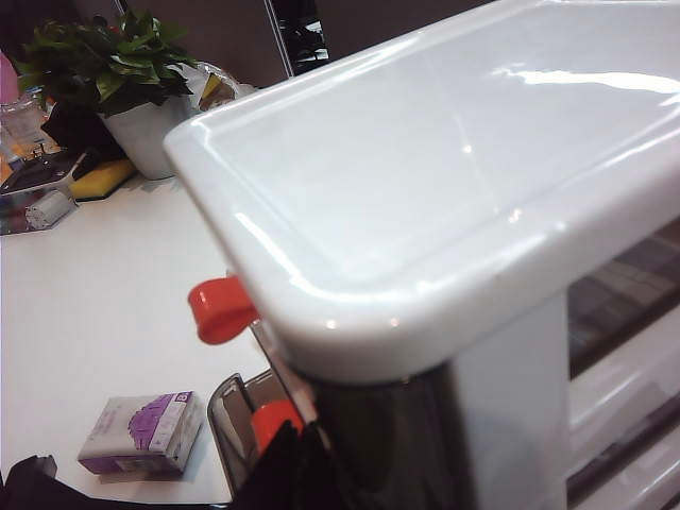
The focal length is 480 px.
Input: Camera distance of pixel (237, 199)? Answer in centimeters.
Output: 10.2 cm, roughly.
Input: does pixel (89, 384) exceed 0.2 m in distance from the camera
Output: Yes.
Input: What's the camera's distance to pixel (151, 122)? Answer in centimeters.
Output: Roughly 79.8 cm from the viewpoint.
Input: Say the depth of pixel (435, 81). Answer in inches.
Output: 5.4 in from the camera.
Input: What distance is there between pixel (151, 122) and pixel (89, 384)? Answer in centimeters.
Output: Estimated: 48.9 cm.
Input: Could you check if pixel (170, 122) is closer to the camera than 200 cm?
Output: Yes.
